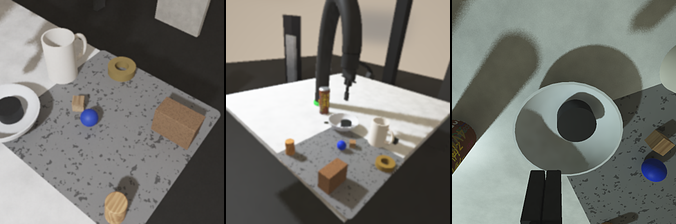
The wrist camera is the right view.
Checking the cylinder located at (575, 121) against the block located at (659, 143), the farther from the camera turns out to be the block.
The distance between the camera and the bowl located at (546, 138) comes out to 246 mm.
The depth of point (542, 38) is 193 mm.
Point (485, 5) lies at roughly 177 mm from the camera.
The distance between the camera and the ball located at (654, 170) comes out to 249 mm.
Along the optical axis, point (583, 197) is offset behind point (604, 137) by 80 mm.
